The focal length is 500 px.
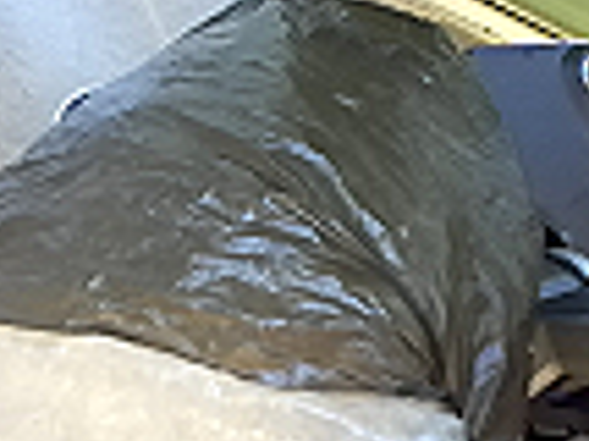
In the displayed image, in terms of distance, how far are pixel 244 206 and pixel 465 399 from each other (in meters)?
0.079

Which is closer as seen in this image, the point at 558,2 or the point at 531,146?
the point at 531,146

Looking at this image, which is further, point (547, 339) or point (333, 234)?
point (547, 339)

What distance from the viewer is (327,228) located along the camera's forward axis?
139mm

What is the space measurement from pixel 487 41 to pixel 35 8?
2.410ft

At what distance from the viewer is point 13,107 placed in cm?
70.6

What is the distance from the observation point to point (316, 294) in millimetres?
127

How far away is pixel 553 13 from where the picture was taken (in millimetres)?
929

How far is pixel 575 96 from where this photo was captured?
57.4 cm

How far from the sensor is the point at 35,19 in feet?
2.417

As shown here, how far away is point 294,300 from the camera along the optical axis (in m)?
0.126

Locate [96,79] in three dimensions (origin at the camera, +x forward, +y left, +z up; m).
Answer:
(0.739, 0.276, 0.198)

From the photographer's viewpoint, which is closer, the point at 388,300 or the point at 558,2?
the point at 388,300

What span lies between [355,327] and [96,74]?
0.720 m

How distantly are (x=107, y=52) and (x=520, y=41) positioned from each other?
0.714 meters

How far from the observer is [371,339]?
0.122 meters

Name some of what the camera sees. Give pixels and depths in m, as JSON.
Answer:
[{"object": "black trash bag", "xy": [294, 217], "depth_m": 0.141}]

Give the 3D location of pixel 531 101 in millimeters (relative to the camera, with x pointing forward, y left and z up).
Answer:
(562, -278, 139)
